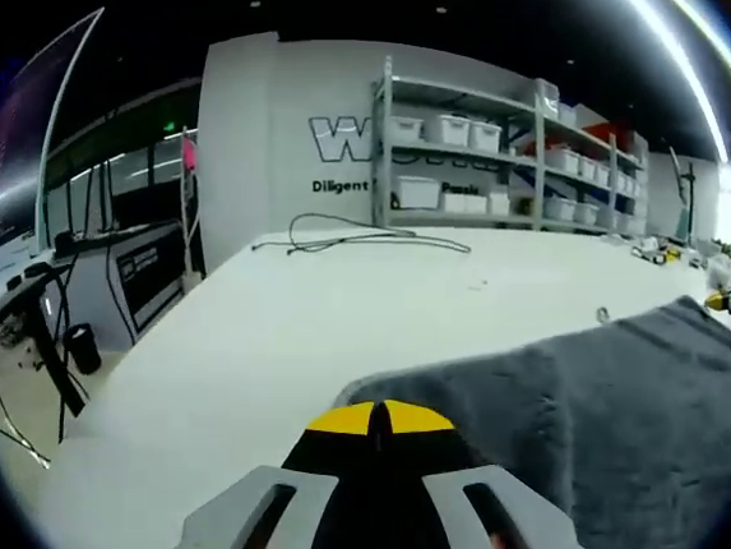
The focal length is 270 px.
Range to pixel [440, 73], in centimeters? 224.2 cm
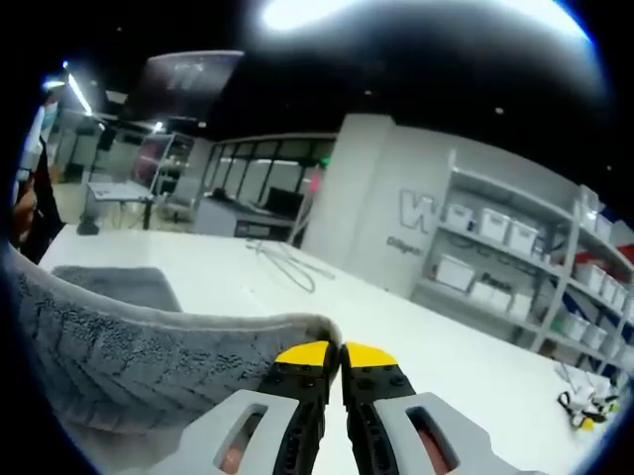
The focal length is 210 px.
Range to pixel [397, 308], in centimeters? 72.3 cm
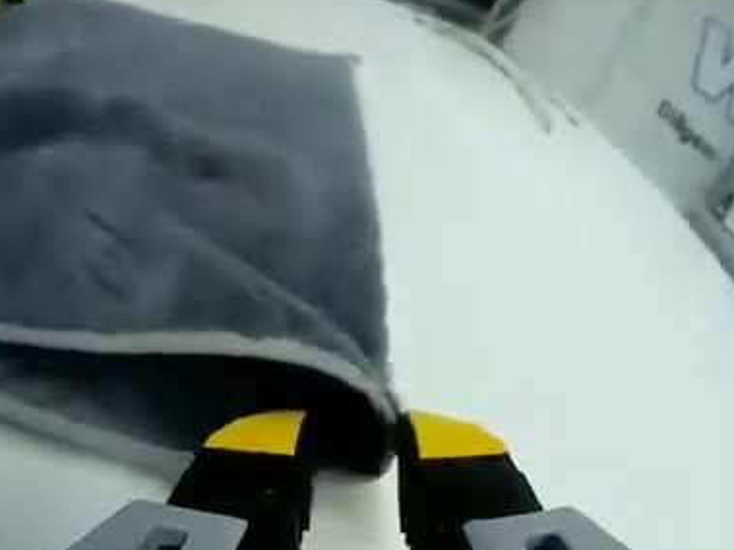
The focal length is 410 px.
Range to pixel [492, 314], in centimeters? 22.2 cm
